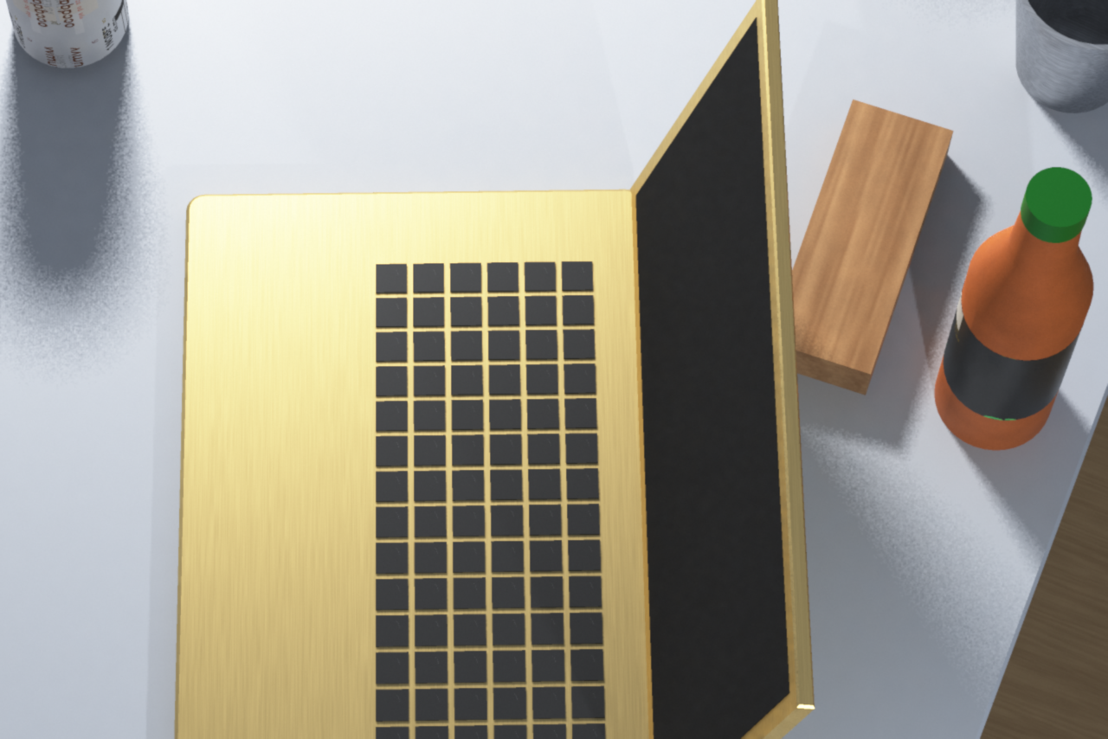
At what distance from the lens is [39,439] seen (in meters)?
1.79

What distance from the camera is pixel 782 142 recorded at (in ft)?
5.30

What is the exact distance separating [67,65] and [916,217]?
1.479ft

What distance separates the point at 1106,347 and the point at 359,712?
0.43 m

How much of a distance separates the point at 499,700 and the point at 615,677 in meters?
0.06

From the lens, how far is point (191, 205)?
5.991 ft

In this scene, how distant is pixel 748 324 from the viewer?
162.0cm

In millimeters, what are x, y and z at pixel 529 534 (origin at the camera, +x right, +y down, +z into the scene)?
(-12, 82, 1757)

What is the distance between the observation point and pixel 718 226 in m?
1.68

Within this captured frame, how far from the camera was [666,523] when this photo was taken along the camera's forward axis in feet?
5.63

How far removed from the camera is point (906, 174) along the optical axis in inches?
71.72

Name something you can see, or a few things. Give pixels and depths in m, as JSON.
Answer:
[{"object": "bottle", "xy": [1019, 318], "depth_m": 1.656}, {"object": "laptop", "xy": [502, 451], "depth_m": 1.774}]

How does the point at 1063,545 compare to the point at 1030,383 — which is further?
the point at 1063,545

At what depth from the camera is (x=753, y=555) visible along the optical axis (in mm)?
1584

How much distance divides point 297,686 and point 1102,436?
996 mm

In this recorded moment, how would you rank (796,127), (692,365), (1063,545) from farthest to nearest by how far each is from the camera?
(1063,545)
(796,127)
(692,365)

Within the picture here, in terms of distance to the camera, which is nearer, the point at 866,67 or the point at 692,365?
the point at 692,365

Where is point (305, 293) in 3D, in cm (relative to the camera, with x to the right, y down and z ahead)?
(-12.6, -3.9, 180.7)
